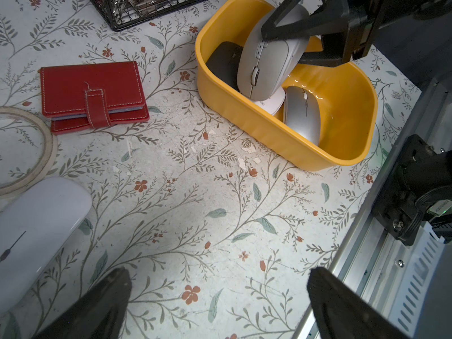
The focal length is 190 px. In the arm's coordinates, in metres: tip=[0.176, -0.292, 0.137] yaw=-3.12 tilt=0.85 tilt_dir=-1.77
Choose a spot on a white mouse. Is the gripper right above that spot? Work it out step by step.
White mouse: at (1, 266)
Spot straight below the gripper: (190, 259)
Error right in the image ≈ -0.155 m
Error up in the image ≈ -0.001 m
Image right, in the arm's axes = (cos(yaw), sin(yaw)) = (cos(-3.12), sin(-3.12)) = (-1.000, -0.022)
Image up, in the arm's axes = (-sin(yaw), cos(yaw)) = (0.022, -1.000)
Move = error right × image right + error up × image up = -0.155 × (-1.000, -0.022) + (-0.001) × (0.022, -1.000) = (0.155, 0.004) m
New position = tip + move = (0.176, -0.292) + (0.155, 0.004) = (0.331, -0.288) m
Length of the move = √(0.155² + 0.004²) = 0.155 m
Lined up (within 0.02 m)? 0.155 ≥ 0.02, so no
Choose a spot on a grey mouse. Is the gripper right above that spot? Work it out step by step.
Grey mouse: at (302, 113)
Spot straight below the gripper: (190, 259)
Error right in the image ≈ 0.149 m
Error up in the image ≈ 0.177 m
Image right, in the arm's axes = (cos(yaw), sin(yaw)) = (cos(-3.12), sin(-3.12)) = (-1.000, -0.022)
Image up, in the arm's axes = (-sin(yaw), cos(yaw)) = (0.022, -1.000)
Move = error right × image right + error up × image up = 0.149 × (-1.000, -0.022) + 0.177 × (0.022, -1.000) = (-0.145, -0.180) m
New position = tip + move = (0.176, -0.292) + (-0.145, -0.180) = (0.031, -0.472) m
Length of the move = √((-0.145)² + (-0.180)²) = 0.231 m
Lined up (within 0.02 m)? 0.231 ≥ 0.02, so no
